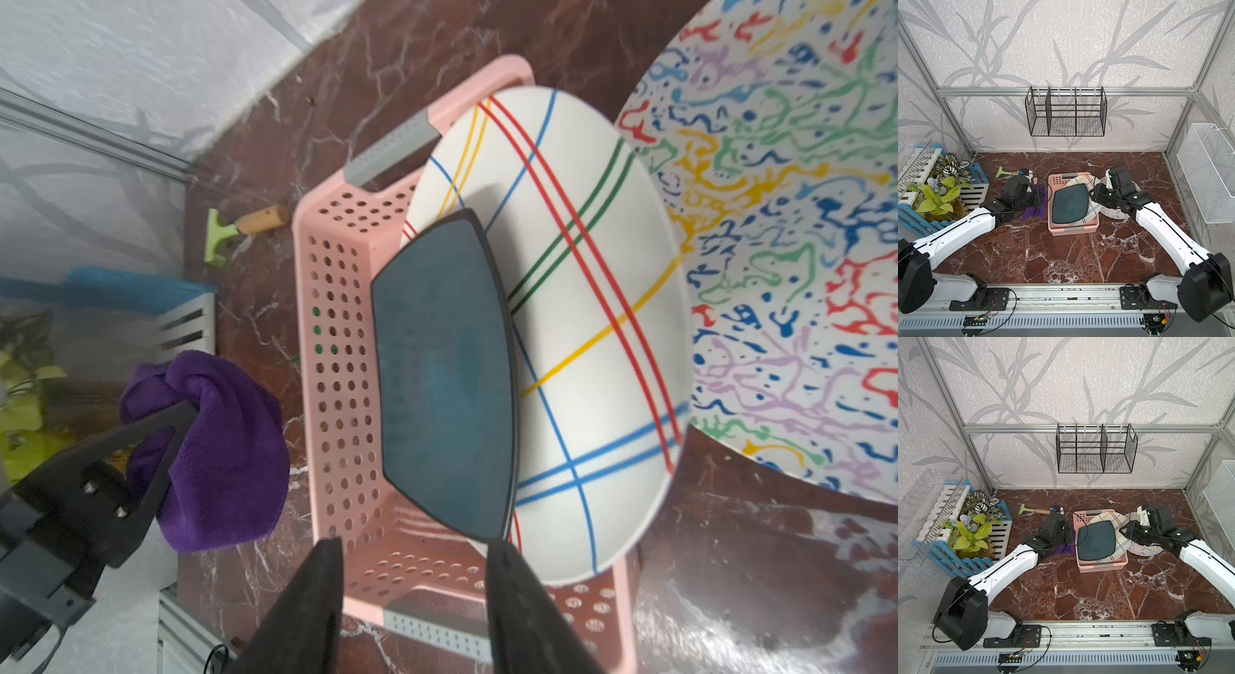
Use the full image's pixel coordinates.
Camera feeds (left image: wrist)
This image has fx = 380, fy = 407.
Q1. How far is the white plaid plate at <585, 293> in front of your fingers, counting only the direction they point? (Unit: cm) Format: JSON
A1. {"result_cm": 9.3}

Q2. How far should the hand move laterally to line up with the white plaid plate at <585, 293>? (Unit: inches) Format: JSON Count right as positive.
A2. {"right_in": 2.7}

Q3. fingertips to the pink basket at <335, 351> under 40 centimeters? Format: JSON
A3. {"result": true}

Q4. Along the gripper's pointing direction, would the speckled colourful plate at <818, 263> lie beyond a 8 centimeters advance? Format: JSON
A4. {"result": true}

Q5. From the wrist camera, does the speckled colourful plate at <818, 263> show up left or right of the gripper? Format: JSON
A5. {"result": "right"}

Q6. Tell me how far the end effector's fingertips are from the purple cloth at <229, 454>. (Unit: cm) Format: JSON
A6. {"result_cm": 20.4}

